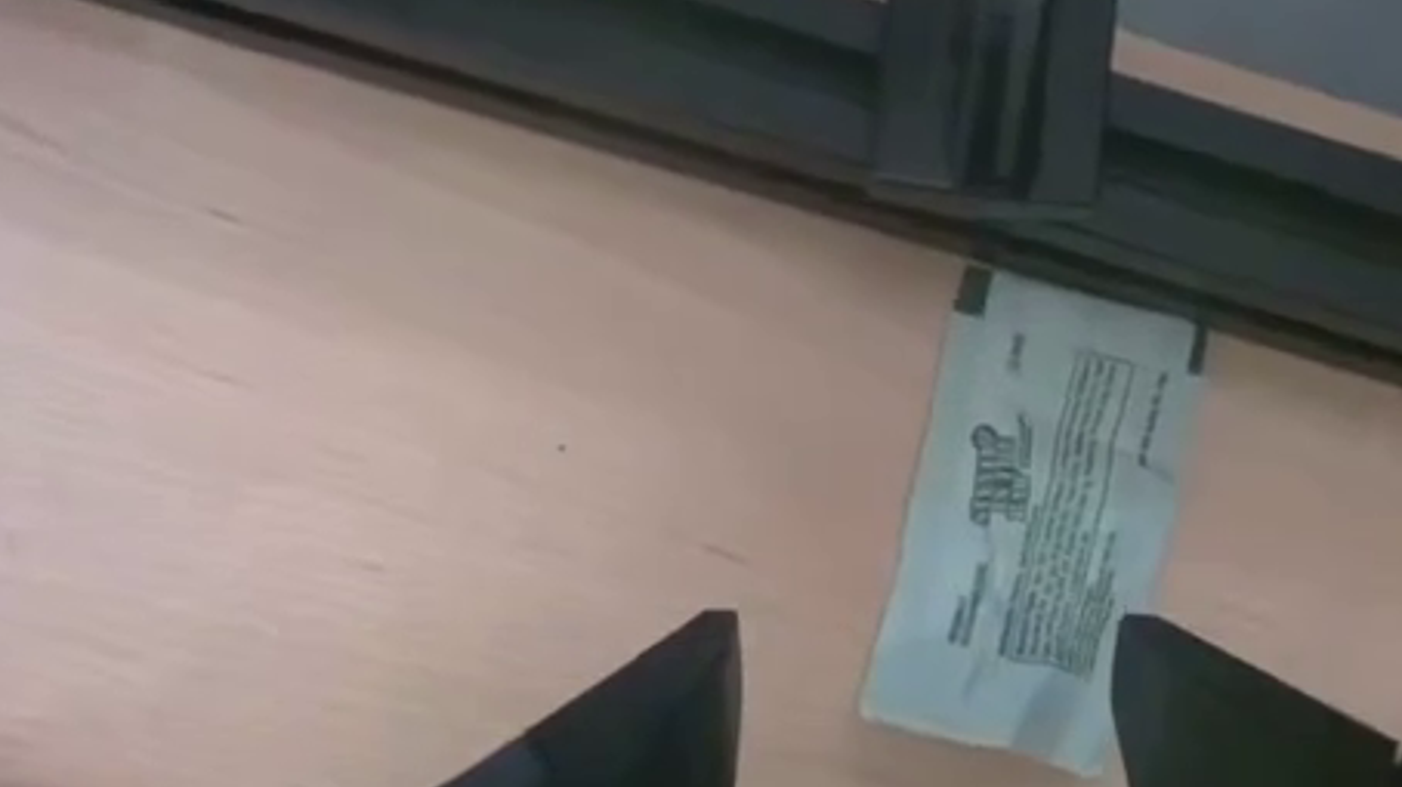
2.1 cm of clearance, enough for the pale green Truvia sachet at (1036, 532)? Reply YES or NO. NO.
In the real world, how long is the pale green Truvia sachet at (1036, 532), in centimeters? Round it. 6
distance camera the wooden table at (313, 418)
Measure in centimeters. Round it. 12
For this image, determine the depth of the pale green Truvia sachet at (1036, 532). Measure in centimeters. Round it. 13
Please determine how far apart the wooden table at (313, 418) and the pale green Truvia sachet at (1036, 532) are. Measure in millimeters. 92
